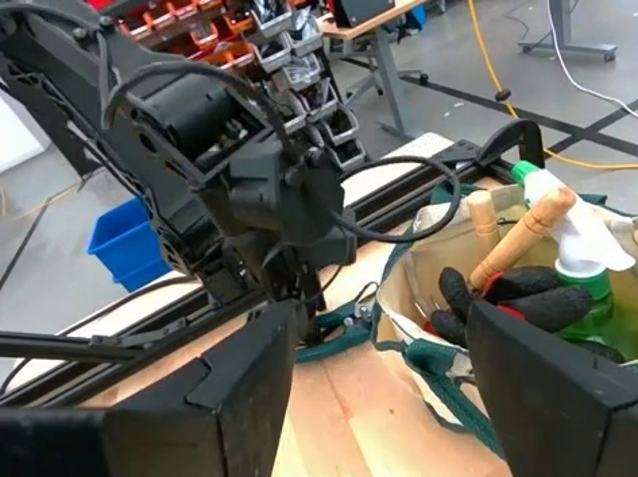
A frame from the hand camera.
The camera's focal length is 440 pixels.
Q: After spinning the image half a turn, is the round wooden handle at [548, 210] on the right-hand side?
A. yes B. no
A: B
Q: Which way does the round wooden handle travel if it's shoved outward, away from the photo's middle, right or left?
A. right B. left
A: A
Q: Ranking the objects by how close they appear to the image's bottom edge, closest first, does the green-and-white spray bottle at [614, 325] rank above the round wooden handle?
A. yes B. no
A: A
